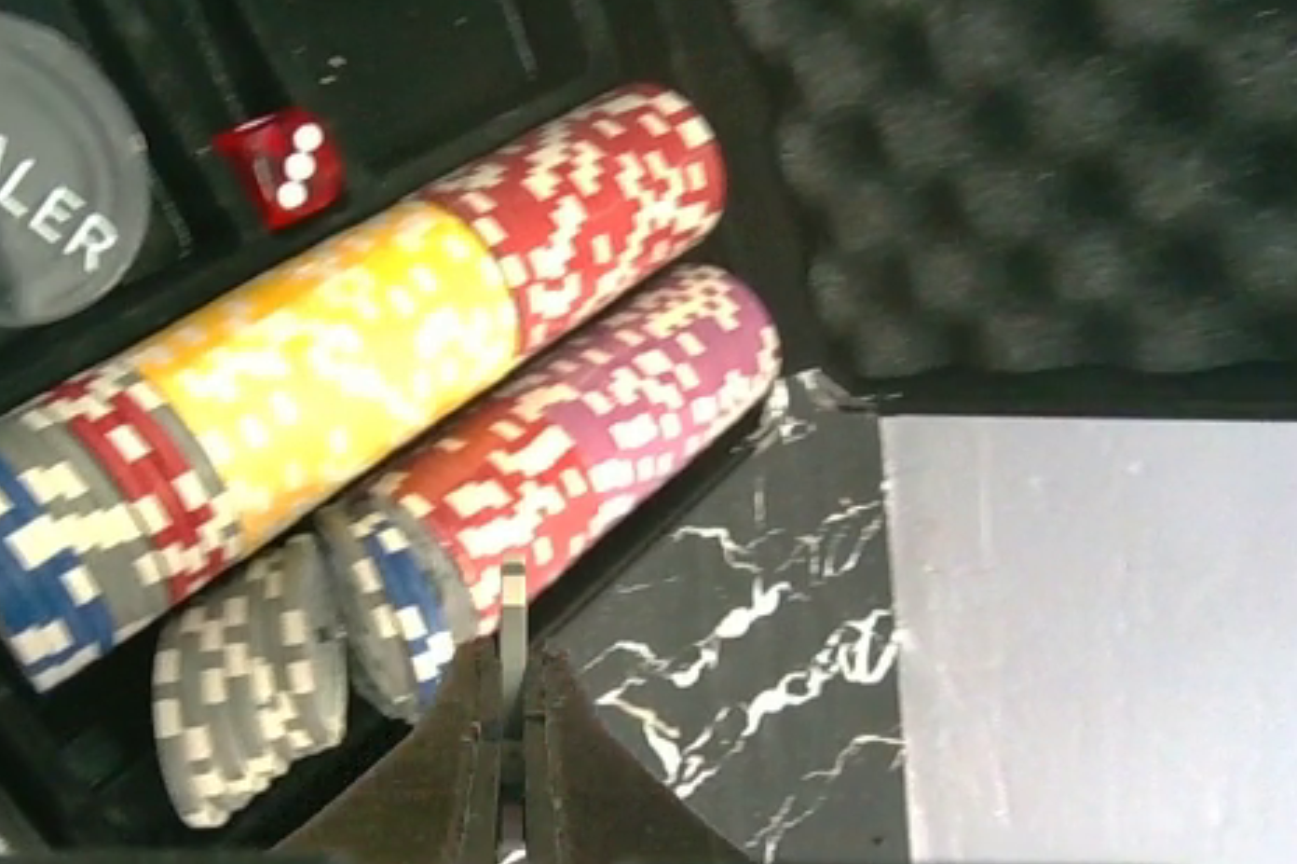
In the real world, how wide is the red die at column 286, row 157? [centimeters] Tell me briefly. Answer: It measures about 1.8 centimeters.
